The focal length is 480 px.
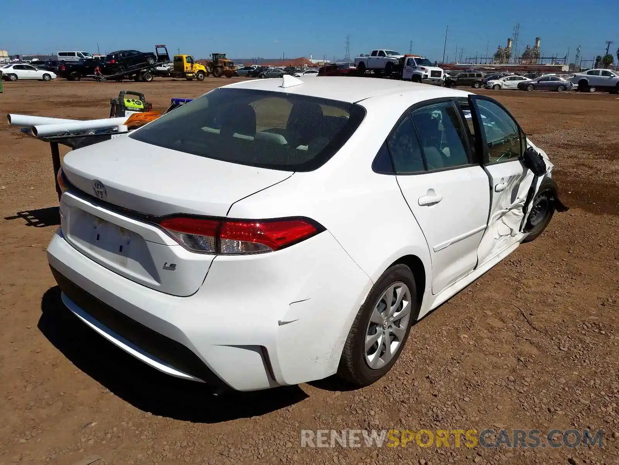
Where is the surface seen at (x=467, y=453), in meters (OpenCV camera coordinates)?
(0.80, 1.12, 2.43)

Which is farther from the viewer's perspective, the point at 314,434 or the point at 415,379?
the point at 415,379

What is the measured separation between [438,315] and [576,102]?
26.6m

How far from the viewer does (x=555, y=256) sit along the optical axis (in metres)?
4.89

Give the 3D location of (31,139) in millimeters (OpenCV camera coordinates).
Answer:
(-6059, -2028, 10445)

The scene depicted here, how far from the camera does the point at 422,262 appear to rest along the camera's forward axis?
2.88 metres

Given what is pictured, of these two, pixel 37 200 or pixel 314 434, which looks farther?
pixel 37 200

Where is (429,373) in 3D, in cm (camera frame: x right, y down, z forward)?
(76, 88, 301)

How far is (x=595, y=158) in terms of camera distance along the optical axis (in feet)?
31.7

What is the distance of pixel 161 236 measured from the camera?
212cm

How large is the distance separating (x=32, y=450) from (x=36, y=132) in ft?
9.88

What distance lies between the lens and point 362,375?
269cm

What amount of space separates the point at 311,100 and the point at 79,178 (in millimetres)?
1409

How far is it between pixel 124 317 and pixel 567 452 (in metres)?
2.32

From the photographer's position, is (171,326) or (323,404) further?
(323,404)

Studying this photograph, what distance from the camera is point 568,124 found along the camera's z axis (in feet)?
49.4

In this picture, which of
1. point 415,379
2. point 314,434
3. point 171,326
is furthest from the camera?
point 415,379

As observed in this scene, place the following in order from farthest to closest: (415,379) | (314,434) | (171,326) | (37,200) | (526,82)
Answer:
(526,82), (37,200), (415,379), (314,434), (171,326)

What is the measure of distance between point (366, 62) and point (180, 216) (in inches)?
1627

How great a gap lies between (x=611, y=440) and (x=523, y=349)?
0.84 meters

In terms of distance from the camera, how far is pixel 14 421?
2482 millimetres

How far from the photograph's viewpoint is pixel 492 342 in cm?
338

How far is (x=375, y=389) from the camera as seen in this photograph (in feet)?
9.37
